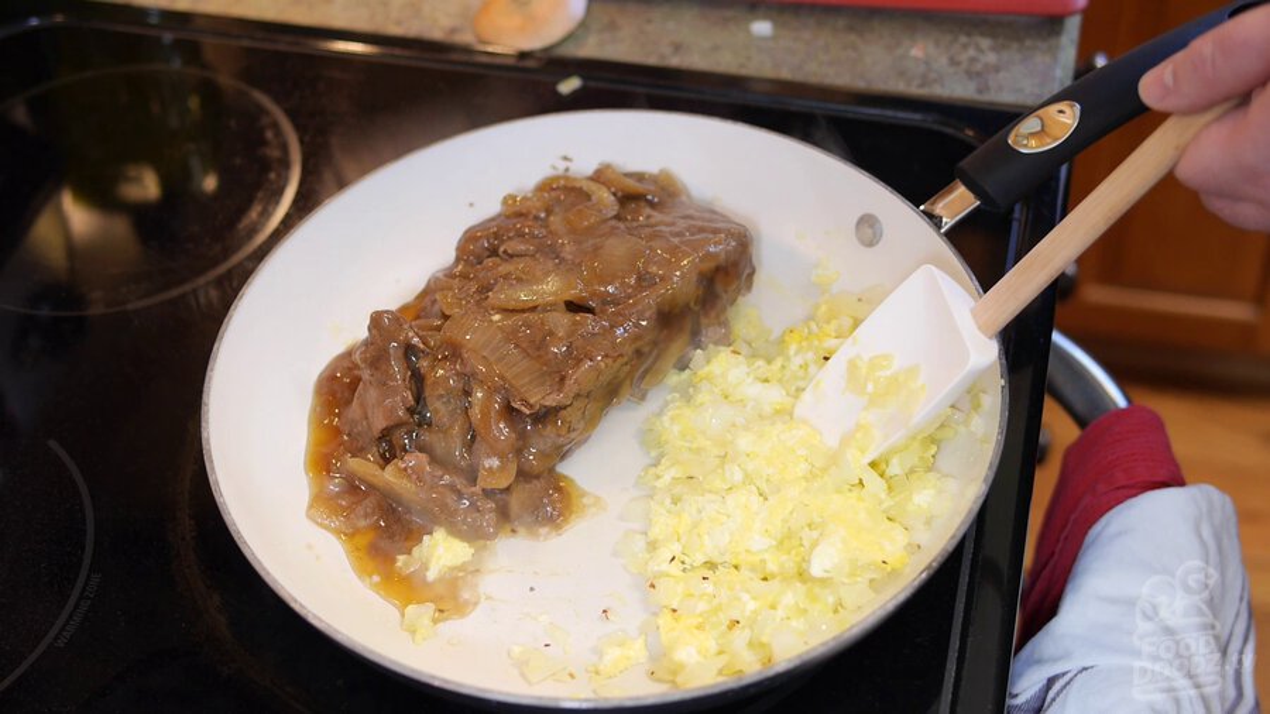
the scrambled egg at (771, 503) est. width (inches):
3.8
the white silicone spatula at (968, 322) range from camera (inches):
22.6
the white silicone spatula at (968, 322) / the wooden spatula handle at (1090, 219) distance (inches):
2.1
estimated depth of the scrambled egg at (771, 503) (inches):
23.0
